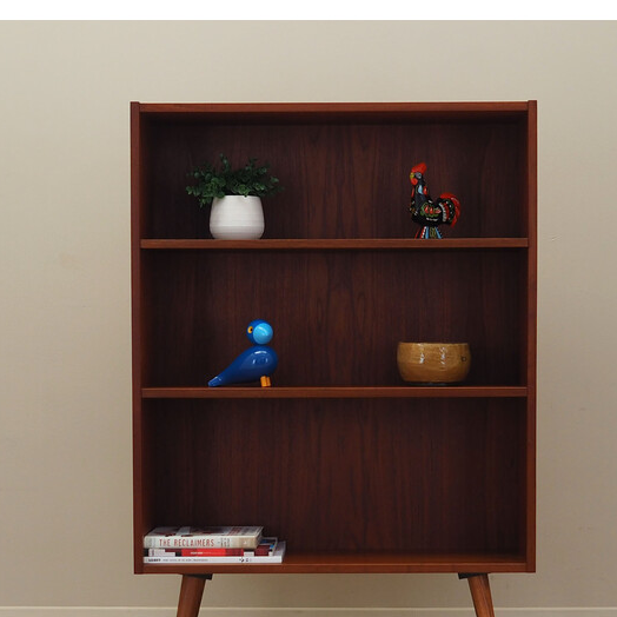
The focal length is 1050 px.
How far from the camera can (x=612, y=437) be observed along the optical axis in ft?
10.8

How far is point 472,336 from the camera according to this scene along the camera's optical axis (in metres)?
3.20

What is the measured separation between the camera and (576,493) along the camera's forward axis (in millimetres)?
3293

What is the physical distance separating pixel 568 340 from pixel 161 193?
1.34 metres

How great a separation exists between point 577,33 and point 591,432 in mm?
1255

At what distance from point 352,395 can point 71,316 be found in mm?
1005

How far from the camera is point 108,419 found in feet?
11.0

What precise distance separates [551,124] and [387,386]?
993mm

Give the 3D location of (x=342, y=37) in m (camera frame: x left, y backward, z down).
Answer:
(-0.11, -3.37, -0.85)

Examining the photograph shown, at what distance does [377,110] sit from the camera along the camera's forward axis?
9.74 feet

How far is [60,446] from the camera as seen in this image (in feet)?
11.0

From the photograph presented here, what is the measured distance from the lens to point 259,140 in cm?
324

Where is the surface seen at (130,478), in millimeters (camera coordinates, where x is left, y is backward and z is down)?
(568, -3342, 541)

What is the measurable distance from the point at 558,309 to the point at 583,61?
78 centimetres

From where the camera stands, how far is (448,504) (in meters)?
3.20

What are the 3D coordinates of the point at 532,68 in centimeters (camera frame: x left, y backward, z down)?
(-71, -335, -75)

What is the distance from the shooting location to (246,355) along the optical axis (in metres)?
3.01

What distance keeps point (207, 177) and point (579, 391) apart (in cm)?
134
